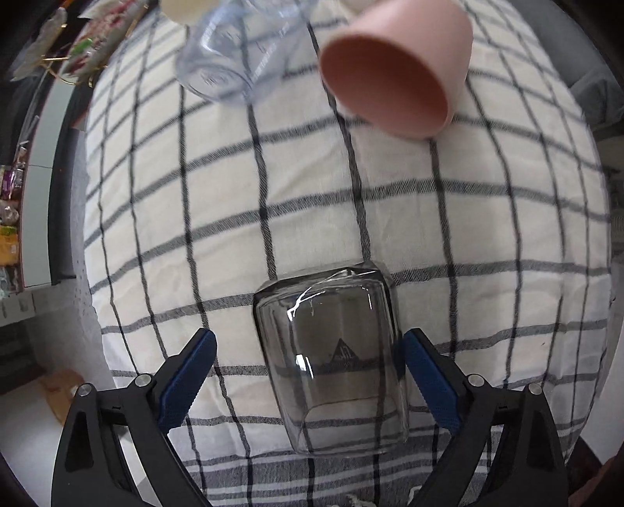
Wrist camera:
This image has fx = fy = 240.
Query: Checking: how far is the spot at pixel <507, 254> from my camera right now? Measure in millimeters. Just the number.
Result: 121
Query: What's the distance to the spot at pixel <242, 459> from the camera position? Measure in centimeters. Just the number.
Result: 17.4
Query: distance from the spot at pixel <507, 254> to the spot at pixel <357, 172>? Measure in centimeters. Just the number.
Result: 11.6
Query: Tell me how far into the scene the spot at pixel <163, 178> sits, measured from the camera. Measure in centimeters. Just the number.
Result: 15.4
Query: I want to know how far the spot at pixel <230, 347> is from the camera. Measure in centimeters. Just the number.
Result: 15.9
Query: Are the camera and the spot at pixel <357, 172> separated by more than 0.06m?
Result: yep
